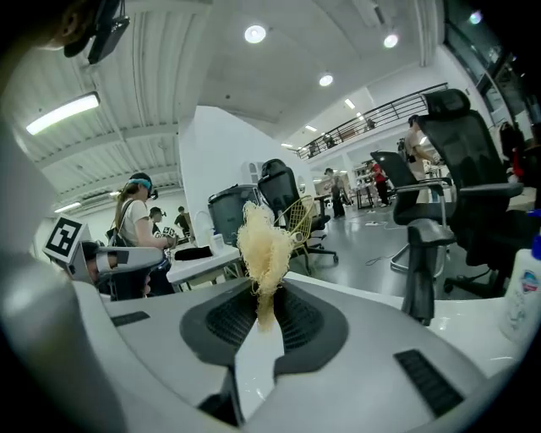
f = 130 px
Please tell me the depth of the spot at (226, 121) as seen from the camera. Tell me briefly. Approximately 2.67 m.
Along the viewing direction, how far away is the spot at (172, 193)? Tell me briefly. Roughly 3.79 m from the viewpoint.
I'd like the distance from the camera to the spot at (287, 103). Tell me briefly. Estimated at 4.86 m.
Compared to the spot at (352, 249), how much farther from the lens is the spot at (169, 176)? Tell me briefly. Estimated 2.04 m.
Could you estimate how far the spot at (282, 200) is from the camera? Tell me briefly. Looks like 1.24 m.
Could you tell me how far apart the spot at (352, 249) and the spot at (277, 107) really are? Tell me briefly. 6.78 m or so.
